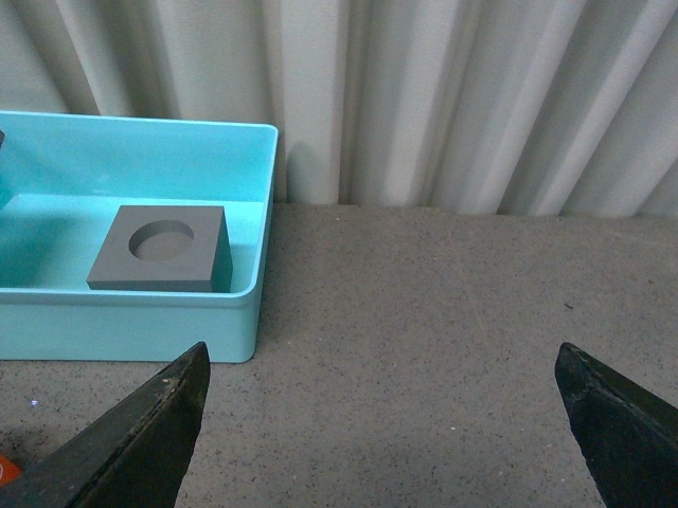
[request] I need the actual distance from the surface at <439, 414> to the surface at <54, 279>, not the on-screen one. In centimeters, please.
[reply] Looks like 37.6 centimetres.
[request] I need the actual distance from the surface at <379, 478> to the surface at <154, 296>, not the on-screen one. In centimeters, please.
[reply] Looks like 20.2 centimetres.
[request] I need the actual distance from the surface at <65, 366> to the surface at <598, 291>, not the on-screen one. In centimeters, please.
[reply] Looks like 52.3 centimetres.
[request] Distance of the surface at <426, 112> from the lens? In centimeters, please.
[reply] Maybe 46.0 centimetres.
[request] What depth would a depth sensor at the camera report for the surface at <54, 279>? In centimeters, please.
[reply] About 40.4 centimetres from the camera.
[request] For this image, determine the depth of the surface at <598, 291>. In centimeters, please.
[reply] Estimated at 45.8 centimetres.
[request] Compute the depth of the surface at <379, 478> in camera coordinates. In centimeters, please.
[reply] Approximately 29.9 centimetres.
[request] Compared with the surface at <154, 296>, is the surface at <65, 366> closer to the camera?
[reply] no
